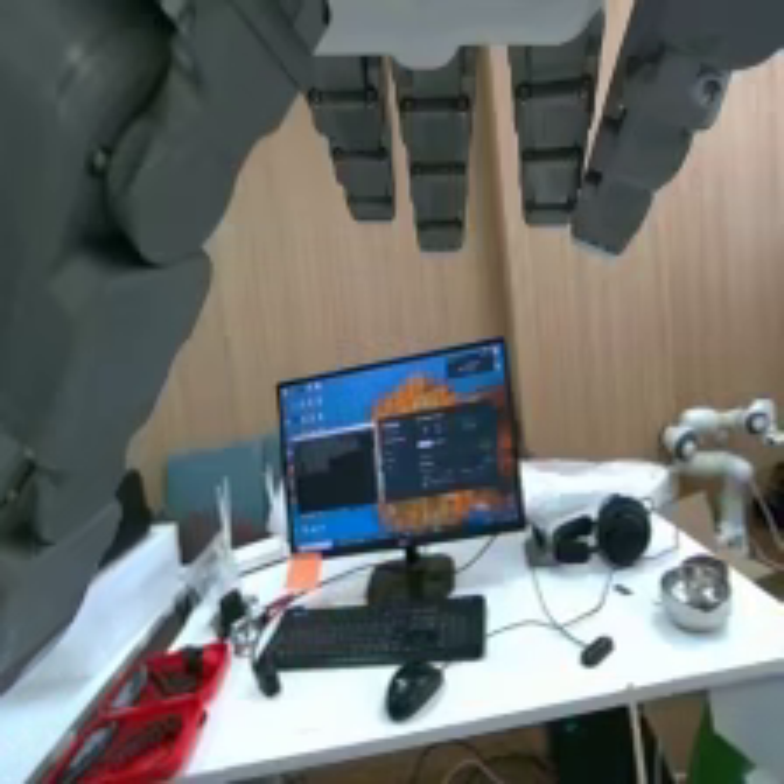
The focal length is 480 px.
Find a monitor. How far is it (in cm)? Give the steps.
Location: (407, 453)
Opposite edges: (283, 469), (516, 444)
Apparent span = sqrt((516 - 283)**2 + (469 - 444)**2) = 234 px
Physical span ~ 54.5 cm
Depth = focal length * physical span / apparent span = 480 * 54.5 / 234 = 111.8 cm
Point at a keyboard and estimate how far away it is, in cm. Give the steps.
Location: (446, 631)
Opposite edges: (274, 640), (483, 627)
Apparent span = sqrt((483 - 274)**2 + (640 - 627)**2) = 209 px
Physical span ~ 43.0 cm
Depth = focal length * physical span / apparent span = 480 * 43.0 / 209 = 98.8 cm
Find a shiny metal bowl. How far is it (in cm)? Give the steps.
Location: (694, 593)
Opposite edges: (663, 595), (729, 595)
Apparent span = 729 - 663 = 66 px
Physical span ~ 10.5 cm
Depth = focal length * physical span / apparent span = 480 * 10.5 / 66 = 76.4 cm
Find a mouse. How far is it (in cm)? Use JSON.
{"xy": [414, 684], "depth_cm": 76.8}
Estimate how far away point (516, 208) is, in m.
2.48
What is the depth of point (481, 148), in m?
2.75
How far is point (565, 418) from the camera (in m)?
2.56
